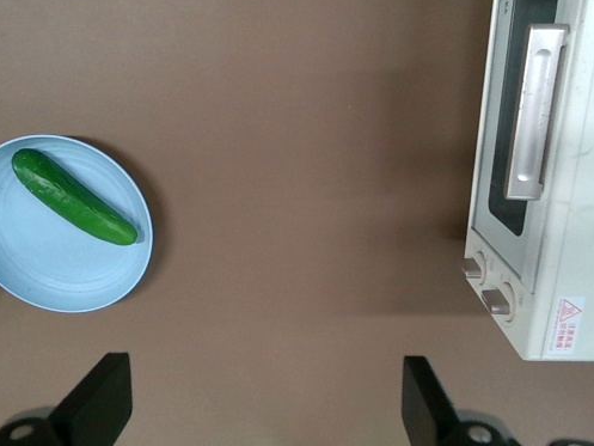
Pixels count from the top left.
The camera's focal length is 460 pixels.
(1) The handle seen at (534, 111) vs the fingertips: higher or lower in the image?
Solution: higher
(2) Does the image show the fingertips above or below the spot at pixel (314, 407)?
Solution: above
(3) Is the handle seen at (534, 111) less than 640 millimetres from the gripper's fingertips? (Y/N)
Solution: Y
